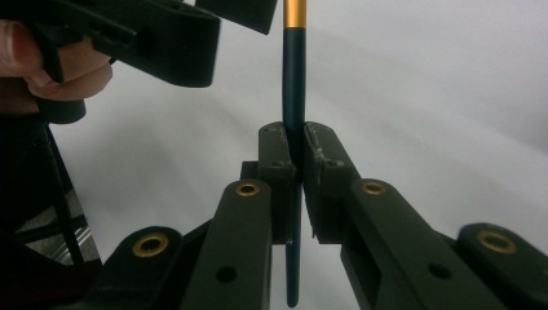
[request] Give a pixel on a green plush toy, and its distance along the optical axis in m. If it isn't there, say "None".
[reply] None
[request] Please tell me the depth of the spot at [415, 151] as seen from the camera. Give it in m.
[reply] 0.179 metres
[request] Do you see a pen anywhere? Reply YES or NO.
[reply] YES
